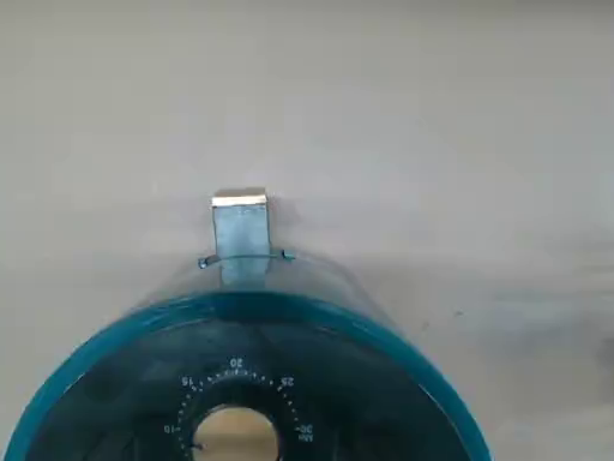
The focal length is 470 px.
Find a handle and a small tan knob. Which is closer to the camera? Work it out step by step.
Handle: at (240, 226), depth: about 29.5 cm
Small tan knob: at (232, 447), depth: about 16.0 cm
Compare the depths: 16.0 < 29.5
Answer: small tan knob
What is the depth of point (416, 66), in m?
0.405
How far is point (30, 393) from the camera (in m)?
0.457
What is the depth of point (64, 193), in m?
0.429
